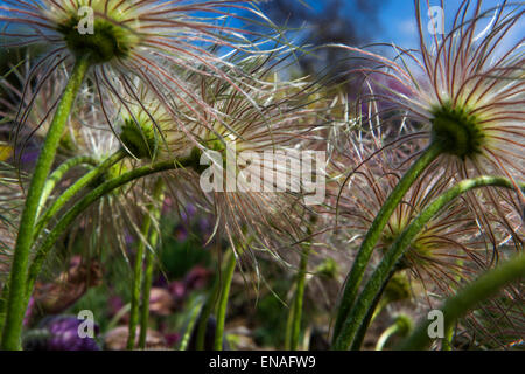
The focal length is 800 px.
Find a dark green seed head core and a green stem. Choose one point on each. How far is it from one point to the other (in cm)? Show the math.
Dark green seed head core: pixel (457, 131), depth ≈ 14.0 cm
Green stem: pixel (377, 234), depth ≈ 13.3 cm
Offset in the image plane ≈ 2.3 cm
Depth offset = 14.0 − 13.3 = 0.7 cm
Total distance = √(offset in the image plane² + depth offset²) = √(2.3² + 0.7²) = 2.4 cm
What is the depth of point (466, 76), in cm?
14.4
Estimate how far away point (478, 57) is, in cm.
14.6
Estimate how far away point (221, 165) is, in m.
0.154
